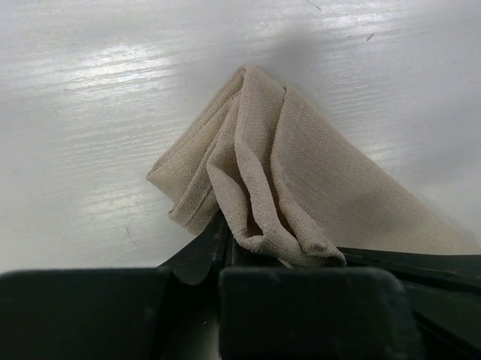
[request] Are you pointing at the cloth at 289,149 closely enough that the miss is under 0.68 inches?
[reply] No
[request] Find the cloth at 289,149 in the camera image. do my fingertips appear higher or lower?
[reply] In the camera image, the fingertips appear lower than the cloth at 289,149.
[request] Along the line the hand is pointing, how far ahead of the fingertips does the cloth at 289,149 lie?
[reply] Ignoring sideways offset, the cloth at 289,149 is ahead of the fingertips along the tool axis by 0.5 inches.
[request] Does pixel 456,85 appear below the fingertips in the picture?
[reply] No.
